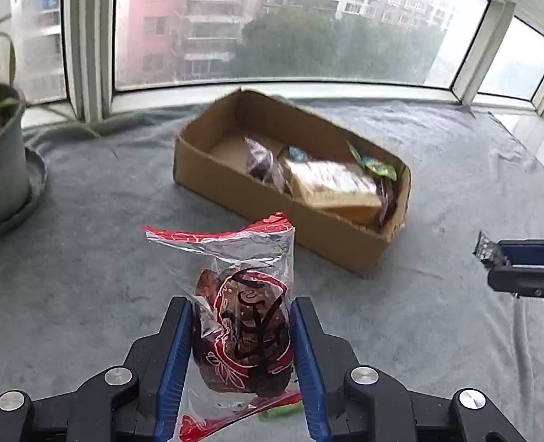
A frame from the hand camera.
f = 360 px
The distance from the camera to point (x=302, y=178) is 0.404 m.
The distance from the camera to point (x=228, y=72) is 0.553 m.
The distance from the camera to point (x=518, y=114) is 1.025 m.
The distance from the camera to point (x=257, y=69) is 0.575 m.
The distance from the camera to point (x=433, y=205) is 0.508 m.
The distance from the camera to point (x=264, y=303) is 0.102 m.
The actual distance between point (x=264, y=303) and point (x=302, y=178) is close to 0.312 m.
In camera coordinates, point (x=370, y=65) has a depth of 0.680 m.
